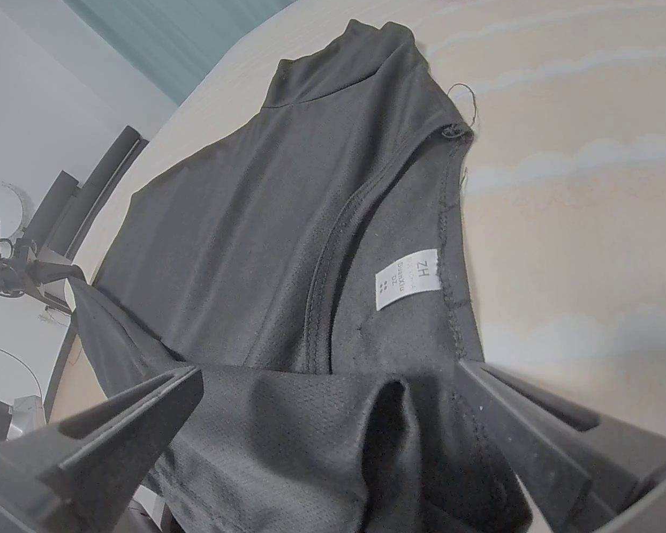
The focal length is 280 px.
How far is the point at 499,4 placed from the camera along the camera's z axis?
0.167m

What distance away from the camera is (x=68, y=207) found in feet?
5.115

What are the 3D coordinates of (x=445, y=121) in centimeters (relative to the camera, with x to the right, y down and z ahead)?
(6.2, -7.7, 13.1)

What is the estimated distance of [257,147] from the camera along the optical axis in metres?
0.240

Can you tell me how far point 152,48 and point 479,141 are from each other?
262.3cm

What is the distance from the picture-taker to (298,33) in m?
0.452

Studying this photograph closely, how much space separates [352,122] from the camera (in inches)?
7.22

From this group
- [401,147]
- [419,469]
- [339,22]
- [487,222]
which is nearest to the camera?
[419,469]

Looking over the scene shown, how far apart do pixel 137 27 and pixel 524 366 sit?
8.759 feet

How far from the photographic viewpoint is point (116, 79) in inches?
62.07

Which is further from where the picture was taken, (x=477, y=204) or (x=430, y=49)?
(x=430, y=49)

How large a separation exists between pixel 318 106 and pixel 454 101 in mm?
126

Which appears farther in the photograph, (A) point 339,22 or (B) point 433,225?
(A) point 339,22

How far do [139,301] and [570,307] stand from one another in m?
0.336

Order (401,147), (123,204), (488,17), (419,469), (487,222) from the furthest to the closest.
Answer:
(123,204), (488,17), (401,147), (487,222), (419,469)

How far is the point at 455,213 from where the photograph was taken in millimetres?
117

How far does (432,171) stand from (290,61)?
0.285 metres

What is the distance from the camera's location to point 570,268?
8.4 cm

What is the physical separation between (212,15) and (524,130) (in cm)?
209.6

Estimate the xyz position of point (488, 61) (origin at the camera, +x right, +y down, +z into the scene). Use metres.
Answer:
(0.111, -0.138, 0.146)

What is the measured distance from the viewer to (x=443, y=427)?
0.085 meters

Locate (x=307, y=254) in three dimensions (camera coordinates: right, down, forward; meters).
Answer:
(-0.013, -0.006, 0.143)

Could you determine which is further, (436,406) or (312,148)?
(312,148)
